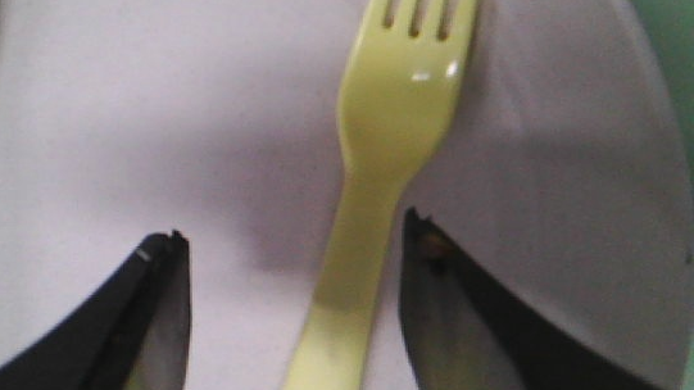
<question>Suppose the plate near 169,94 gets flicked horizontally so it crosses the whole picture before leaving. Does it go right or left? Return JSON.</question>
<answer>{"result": "right"}</answer>
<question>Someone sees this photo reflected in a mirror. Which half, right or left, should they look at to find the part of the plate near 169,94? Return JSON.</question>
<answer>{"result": "right"}</answer>
